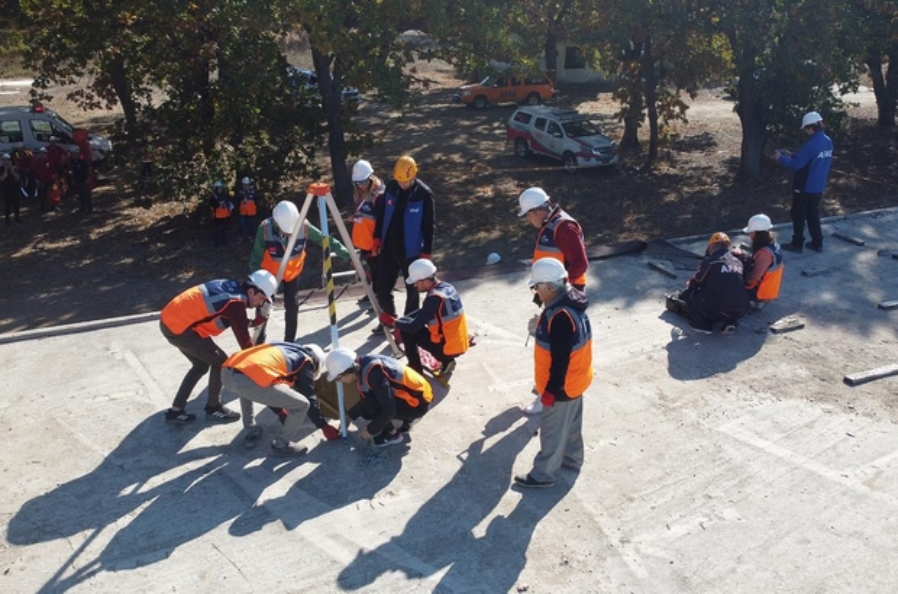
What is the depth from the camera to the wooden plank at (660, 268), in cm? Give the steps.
Edge pixels: (647, 261), (677, 277)
Real span across the view ≈ 44.8 cm
Span in pixels = √((677 − 647)² + (277 − 261)²) = 34 px
Focal length ≈ 850 px
Depth = focal length × real span / span in pixels = 850 × 44.8 / 34 = 1120.0 cm
